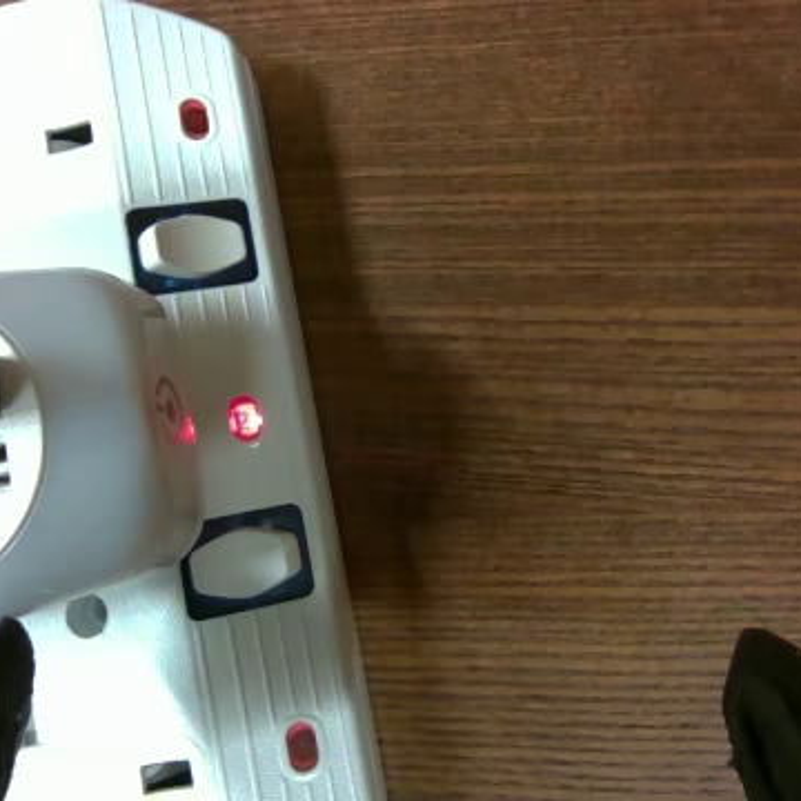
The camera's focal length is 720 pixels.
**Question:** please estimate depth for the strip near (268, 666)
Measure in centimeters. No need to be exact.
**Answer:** Approx. 12 cm.

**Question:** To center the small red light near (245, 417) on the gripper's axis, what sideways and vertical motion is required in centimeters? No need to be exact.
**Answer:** Left: 2 cm, up: 2 cm.

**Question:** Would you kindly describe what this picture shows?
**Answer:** A white switched power strip with a white plug or adapter in it lies on a brown wood-grain surface, with dark gripper tips at the lower edges.

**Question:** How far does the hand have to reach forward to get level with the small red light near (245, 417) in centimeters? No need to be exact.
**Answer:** Approx. 4 cm.

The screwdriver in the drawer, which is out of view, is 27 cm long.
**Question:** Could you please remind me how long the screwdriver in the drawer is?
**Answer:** The screwdriver in the drawer is 27 cm long.

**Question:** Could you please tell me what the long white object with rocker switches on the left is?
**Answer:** It is a power strip.

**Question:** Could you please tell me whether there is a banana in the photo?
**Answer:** No, there is no banana in the photo.

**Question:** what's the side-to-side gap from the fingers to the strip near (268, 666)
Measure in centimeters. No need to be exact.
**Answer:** Left: 2 cm.

